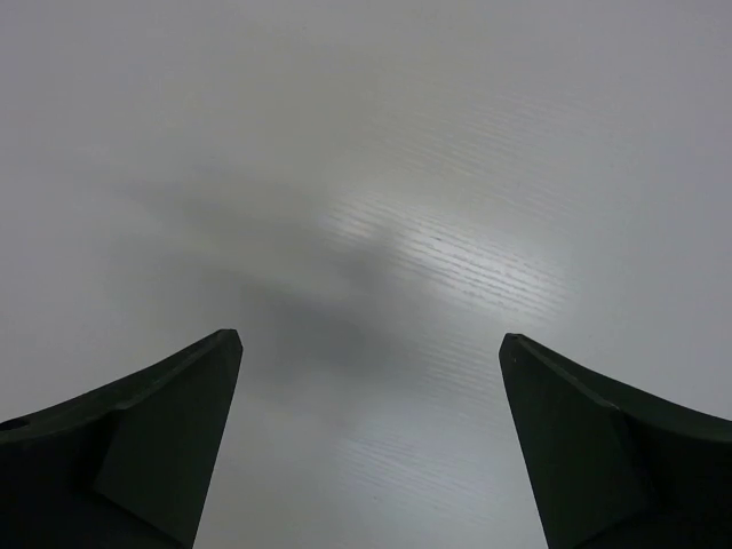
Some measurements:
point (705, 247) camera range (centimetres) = 28.0
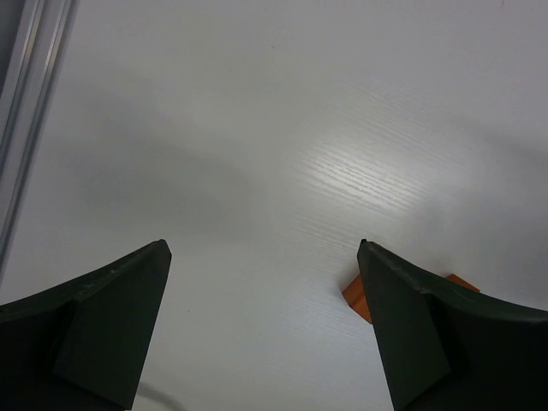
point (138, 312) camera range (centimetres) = 11.6
